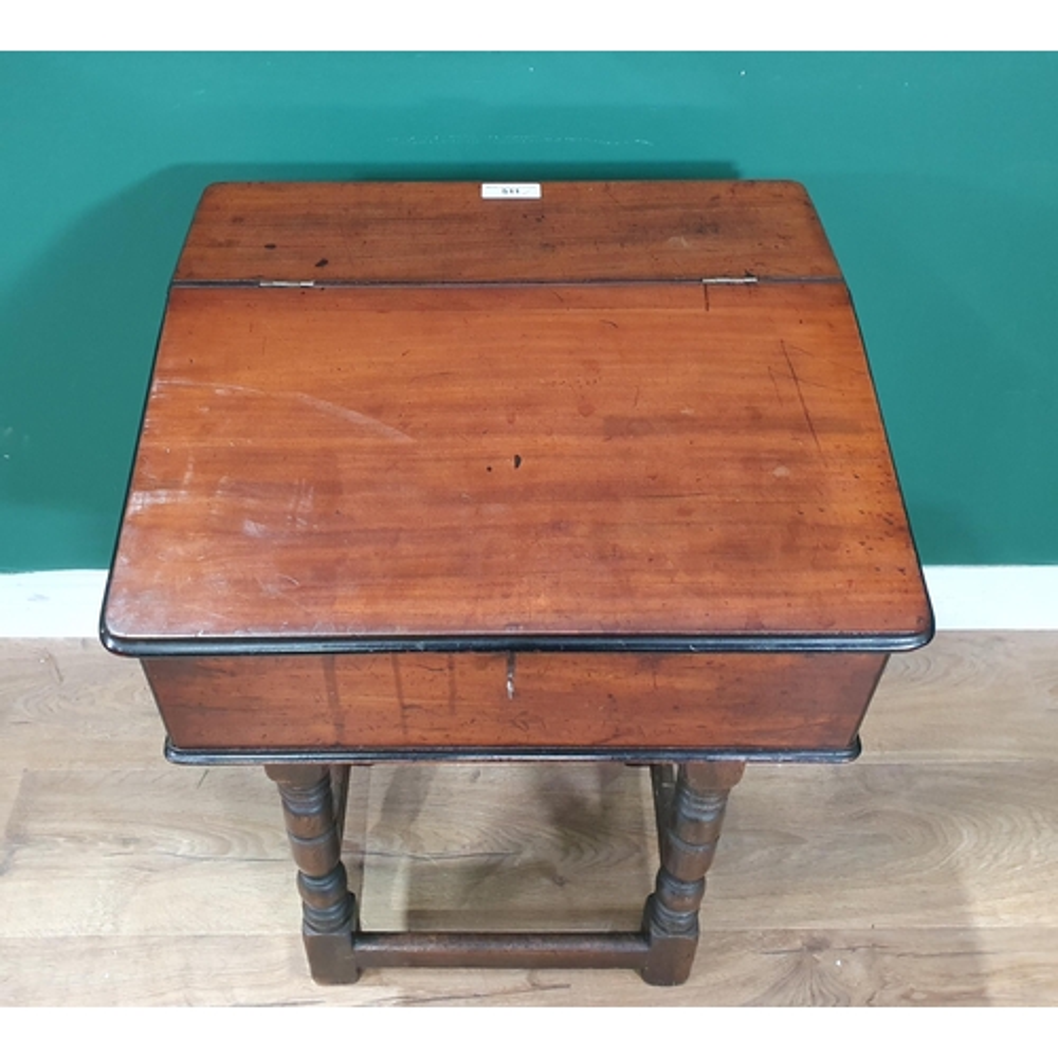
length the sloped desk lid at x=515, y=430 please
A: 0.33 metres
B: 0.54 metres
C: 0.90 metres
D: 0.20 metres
B
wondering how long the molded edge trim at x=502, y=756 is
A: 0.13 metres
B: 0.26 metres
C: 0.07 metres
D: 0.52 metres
D
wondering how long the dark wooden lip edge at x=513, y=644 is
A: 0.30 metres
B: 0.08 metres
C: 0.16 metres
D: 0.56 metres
D
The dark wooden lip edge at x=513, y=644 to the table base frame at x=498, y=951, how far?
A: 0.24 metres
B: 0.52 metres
B
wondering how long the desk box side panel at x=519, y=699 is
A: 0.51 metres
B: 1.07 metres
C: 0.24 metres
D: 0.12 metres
A
